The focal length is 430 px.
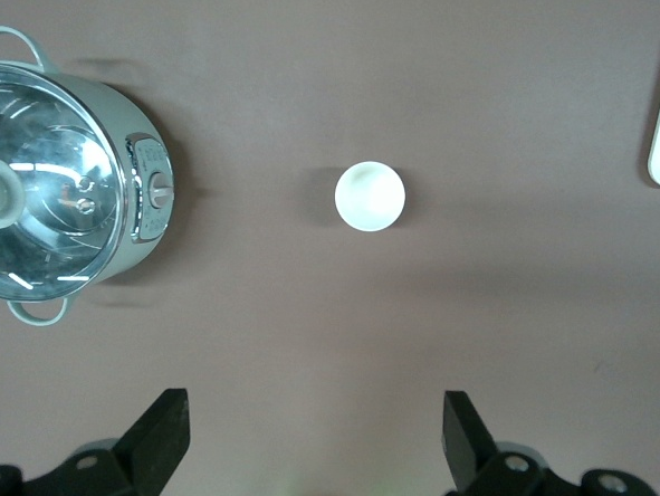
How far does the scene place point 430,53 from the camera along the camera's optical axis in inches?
20.38

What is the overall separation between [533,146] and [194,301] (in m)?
0.492

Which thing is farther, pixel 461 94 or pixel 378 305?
pixel 378 305

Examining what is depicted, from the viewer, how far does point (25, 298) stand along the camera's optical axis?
472mm

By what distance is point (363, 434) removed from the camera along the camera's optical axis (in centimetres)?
63.7

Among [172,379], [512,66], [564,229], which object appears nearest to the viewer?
[512,66]

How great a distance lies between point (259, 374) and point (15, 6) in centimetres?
56.1

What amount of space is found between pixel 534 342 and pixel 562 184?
217 mm

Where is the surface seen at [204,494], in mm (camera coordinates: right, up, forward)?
(-197, -387, 679)

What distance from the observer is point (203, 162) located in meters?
0.565

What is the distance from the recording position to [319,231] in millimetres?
576

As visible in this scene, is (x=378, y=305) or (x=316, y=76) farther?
(x=378, y=305)

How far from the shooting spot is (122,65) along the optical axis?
0.545 m

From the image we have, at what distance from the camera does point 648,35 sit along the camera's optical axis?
0.496 m

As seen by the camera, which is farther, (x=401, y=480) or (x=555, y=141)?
(x=401, y=480)

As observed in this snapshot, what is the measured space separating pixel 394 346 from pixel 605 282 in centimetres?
29.6

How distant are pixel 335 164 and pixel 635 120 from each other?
0.374m

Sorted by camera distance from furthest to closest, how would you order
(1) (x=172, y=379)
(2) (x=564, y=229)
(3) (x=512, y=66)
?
1. (1) (x=172, y=379)
2. (2) (x=564, y=229)
3. (3) (x=512, y=66)

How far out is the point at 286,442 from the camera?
649mm

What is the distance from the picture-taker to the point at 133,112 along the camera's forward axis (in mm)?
503

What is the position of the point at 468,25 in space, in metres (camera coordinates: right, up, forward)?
(0.165, 0.265, 0.507)

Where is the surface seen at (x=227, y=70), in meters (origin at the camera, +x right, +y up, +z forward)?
(-0.127, 0.219, 0.538)

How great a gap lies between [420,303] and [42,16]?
23.50 inches
